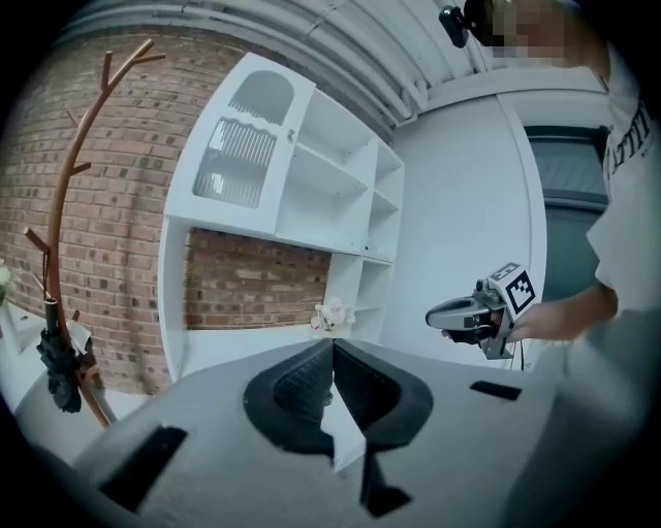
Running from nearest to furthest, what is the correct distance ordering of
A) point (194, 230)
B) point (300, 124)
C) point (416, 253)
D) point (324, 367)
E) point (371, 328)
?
point (324, 367), point (300, 124), point (194, 230), point (371, 328), point (416, 253)

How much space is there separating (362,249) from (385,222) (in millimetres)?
348

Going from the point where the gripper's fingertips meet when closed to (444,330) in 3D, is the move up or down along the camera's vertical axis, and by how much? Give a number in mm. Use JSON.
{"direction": "down", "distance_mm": 71}

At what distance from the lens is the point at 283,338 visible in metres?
0.72

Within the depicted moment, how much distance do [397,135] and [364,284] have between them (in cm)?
154.5

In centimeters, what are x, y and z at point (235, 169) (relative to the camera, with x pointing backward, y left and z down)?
(-34.8, 25.6, -25.5)

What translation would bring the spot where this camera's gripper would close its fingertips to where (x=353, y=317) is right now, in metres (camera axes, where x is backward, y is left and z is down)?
(-0.555, -0.094, 0.185)

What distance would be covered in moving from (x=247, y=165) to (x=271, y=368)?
48.6 cm

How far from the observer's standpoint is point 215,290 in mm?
610

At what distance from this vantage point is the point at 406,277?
113.5 cm

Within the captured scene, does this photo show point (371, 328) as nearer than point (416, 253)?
Yes

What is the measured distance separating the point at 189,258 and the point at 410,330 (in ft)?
4.65

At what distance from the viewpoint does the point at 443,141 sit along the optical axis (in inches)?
36.67

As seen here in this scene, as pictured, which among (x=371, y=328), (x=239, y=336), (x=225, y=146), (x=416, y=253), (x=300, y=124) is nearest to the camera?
(x=225, y=146)

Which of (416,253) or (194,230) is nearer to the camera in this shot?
(194,230)

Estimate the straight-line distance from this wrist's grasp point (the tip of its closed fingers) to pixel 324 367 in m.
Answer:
0.03

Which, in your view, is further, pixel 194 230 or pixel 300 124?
pixel 194 230

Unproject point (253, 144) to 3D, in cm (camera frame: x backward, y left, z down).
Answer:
(-35.8, 22.1, -34.2)

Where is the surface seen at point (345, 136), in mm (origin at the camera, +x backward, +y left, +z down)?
(-707, -81, -689)

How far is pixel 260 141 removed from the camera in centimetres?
36.7

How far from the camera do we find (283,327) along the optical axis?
30.48 inches

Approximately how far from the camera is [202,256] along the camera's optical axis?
0.56 m

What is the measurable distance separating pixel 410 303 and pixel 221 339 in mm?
1206

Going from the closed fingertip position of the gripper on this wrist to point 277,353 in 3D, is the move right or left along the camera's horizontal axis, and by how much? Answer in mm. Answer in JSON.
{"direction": "left", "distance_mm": 39}

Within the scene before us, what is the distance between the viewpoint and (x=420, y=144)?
108.4 cm

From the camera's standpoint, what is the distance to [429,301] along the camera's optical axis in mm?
987

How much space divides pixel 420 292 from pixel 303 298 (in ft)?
2.73
